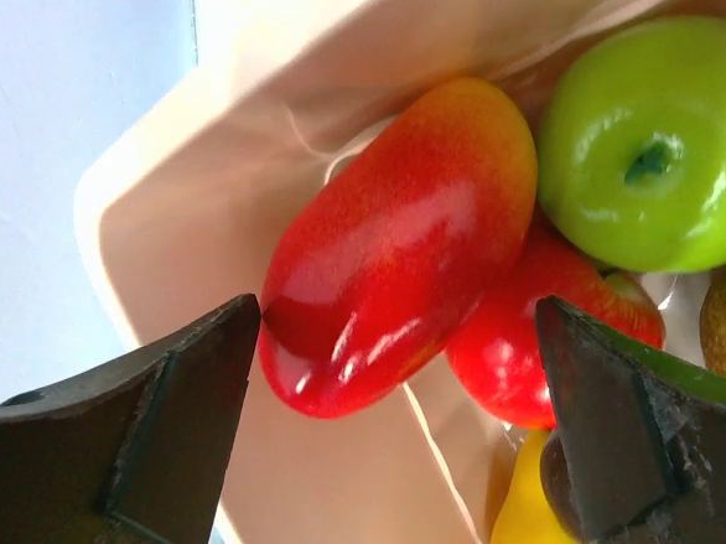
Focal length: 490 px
Prompt: Distance between end-effector fingertips and the light green apple at (663, 138)?
Response: about 3.4 inches

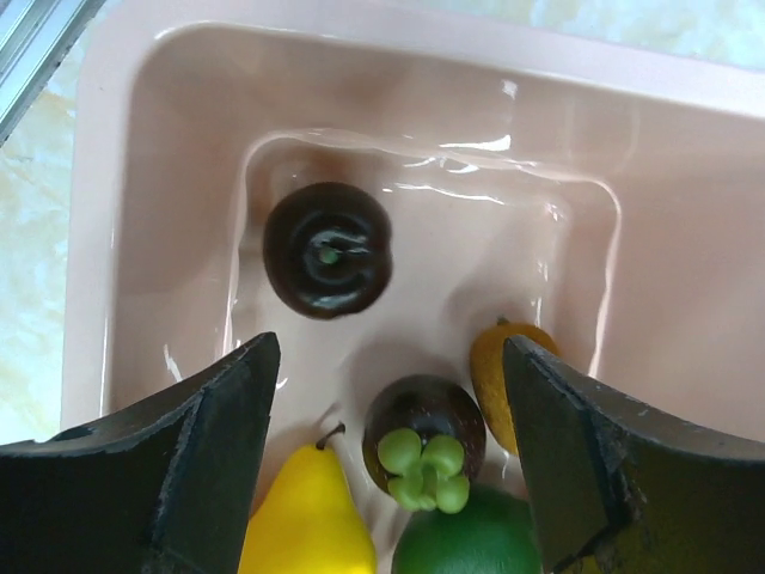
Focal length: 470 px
Prompt: Distance between end-effector fingertips and the green fruit at (487, 538)?
Response: about 5.3 inches

